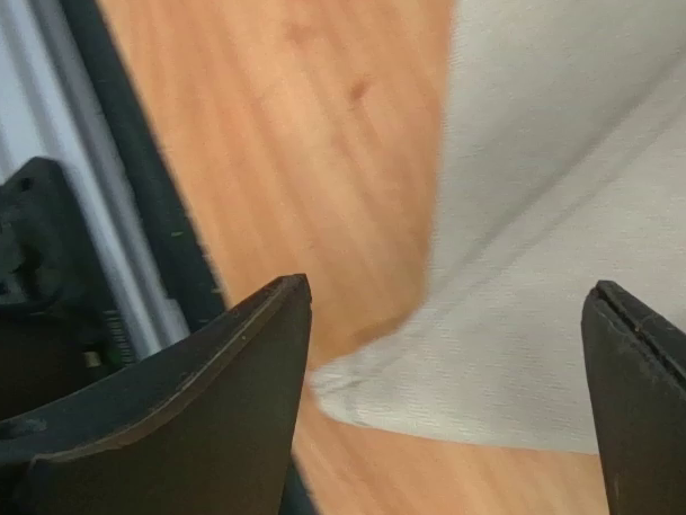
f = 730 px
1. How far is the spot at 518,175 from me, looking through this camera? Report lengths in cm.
23.2 cm
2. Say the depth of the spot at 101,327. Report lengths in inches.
12.3 in
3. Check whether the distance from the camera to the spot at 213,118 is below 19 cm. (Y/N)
N
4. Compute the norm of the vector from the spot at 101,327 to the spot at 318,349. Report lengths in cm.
9.8 cm
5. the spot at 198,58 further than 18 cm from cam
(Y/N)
Y
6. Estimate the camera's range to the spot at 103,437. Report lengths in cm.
7.6 cm
